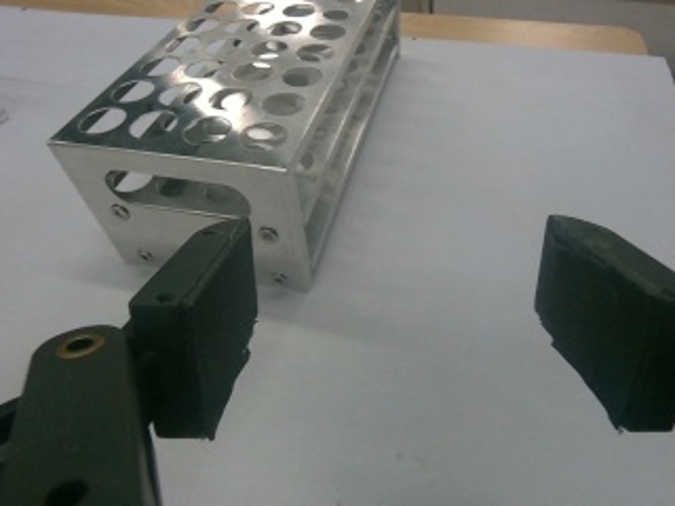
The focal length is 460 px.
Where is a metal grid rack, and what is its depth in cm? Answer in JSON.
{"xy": [218, 138], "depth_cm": 17.8}
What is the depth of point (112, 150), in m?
0.177
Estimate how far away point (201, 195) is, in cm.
19.8
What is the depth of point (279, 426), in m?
0.177
